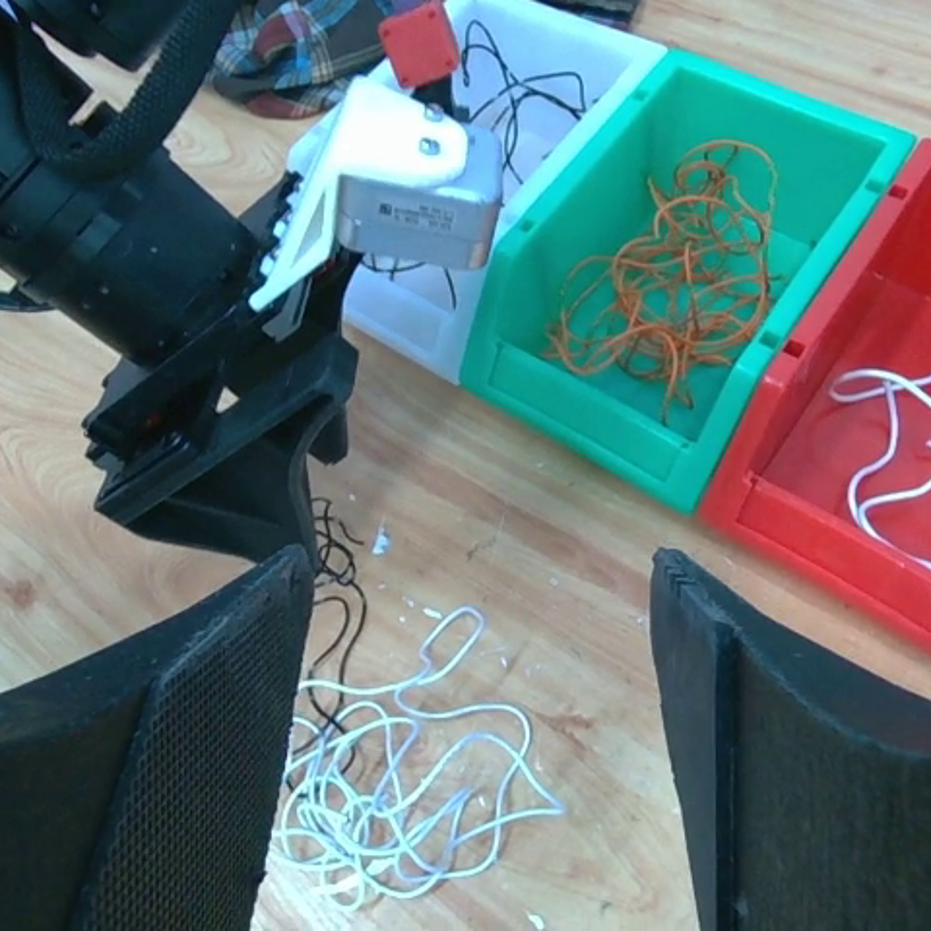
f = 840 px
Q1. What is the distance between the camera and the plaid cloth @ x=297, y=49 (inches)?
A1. 20.3 in.

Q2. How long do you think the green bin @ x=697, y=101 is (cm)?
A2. 18.3 cm.

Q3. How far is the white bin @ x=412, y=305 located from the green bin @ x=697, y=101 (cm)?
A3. 16.2 cm.

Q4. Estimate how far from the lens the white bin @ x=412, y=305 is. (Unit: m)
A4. 0.384 m.

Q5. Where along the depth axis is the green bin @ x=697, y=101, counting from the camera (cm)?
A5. 38.5 cm.

